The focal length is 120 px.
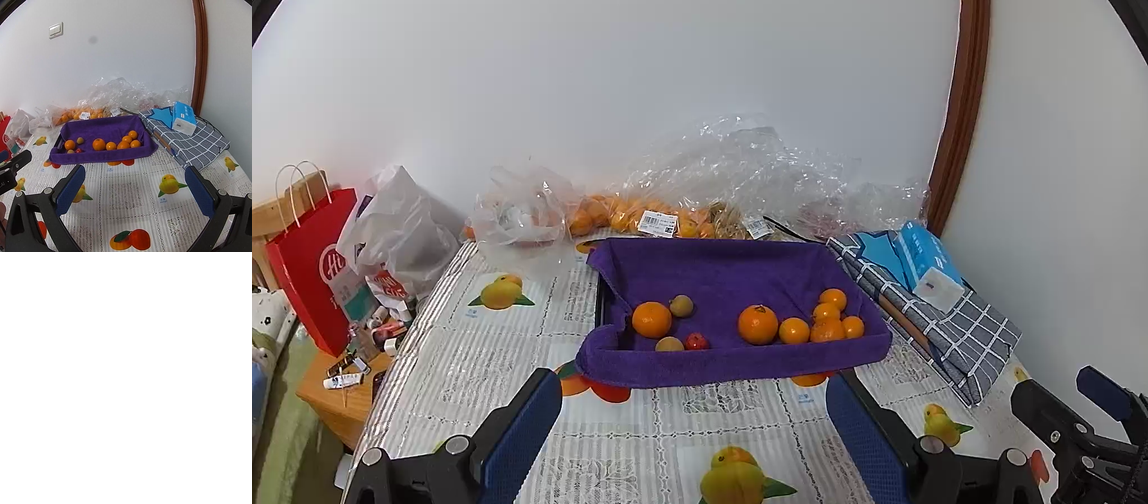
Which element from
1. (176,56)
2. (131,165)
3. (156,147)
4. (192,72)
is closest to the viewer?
(131,165)

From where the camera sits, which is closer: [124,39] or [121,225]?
[121,225]

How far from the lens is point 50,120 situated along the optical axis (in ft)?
1.479

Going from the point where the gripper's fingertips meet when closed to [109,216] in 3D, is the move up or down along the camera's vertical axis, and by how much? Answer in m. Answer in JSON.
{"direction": "down", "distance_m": 0.157}

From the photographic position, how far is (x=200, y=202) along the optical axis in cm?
6.4

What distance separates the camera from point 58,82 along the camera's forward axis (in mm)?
579

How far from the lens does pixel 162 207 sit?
0.711 ft

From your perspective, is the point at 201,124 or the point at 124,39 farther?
the point at 124,39

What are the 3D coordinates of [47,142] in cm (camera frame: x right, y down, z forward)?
(-35.2, 6.8, 44.8)

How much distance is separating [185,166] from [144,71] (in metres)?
0.511

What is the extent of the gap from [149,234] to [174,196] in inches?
4.40

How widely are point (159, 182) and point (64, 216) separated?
265mm

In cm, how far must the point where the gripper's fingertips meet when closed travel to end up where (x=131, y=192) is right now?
18.1

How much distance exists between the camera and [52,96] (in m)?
0.614

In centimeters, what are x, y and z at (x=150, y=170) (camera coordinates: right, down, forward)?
(6.9, 12.5, 31.7)

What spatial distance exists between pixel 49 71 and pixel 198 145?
82.3cm

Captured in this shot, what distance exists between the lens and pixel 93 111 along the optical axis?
0.576m

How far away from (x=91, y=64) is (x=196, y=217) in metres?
0.734

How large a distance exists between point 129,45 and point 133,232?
71.8cm

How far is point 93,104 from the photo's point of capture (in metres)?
0.609

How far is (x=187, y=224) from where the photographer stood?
164mm

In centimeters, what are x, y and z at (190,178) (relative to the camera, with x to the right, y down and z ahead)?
(5.8, 4.8, 8.8)

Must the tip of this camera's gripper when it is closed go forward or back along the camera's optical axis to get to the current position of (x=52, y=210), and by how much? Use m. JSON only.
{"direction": "back", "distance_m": 0.079}

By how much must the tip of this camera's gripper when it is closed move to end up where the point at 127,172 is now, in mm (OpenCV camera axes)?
(-8, 87, 192)

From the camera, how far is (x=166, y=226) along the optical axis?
0.569 ft

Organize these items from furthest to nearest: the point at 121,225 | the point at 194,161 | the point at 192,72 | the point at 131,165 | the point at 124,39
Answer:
the point at 192,72 → the point at 124,39 → the point at 131,165 → the point at 194,161 → the point at 121,225

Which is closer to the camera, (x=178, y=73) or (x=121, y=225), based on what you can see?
(x=121, y=225)
